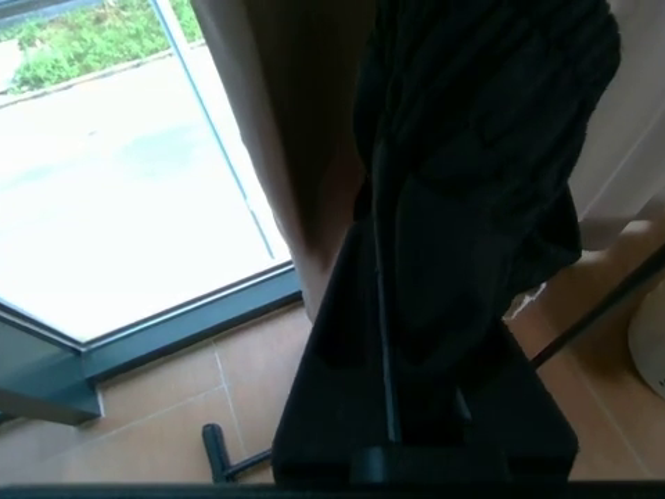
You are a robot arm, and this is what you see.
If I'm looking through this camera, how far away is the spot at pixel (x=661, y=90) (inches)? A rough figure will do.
Roughly 24in.
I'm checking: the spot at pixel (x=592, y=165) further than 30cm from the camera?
Yes
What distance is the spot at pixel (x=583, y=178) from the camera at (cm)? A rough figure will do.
75cm, roughly.
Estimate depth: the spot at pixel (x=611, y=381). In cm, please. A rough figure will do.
I'd estimate 110cm.
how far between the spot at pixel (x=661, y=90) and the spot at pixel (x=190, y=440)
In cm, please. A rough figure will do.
I'd say 119cm.
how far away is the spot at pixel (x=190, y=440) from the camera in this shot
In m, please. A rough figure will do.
1.12m.
